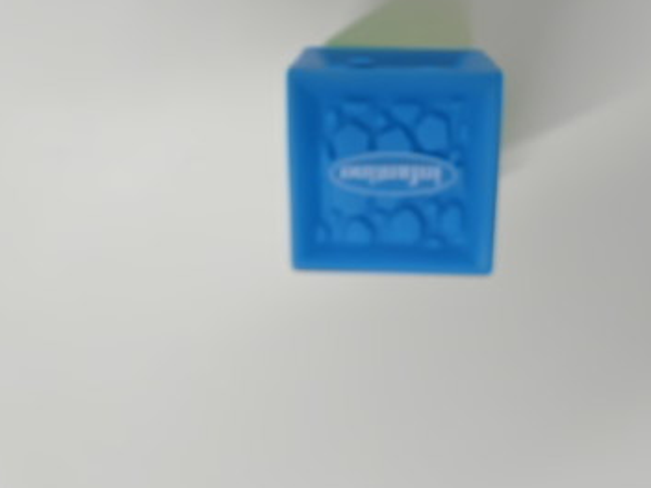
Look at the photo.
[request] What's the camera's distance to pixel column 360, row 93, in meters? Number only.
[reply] 0.232
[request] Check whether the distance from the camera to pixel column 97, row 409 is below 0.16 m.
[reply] Nope.
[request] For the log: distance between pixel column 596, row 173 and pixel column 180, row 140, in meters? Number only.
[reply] 0.151
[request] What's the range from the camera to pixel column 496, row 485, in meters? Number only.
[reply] 0.380
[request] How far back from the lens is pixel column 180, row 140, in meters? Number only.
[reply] 0.344
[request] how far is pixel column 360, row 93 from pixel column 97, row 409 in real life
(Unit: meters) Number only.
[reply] 0.206
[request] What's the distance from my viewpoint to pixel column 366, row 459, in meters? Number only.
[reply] 0.381
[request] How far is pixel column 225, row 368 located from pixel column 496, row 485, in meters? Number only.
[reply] 0.120
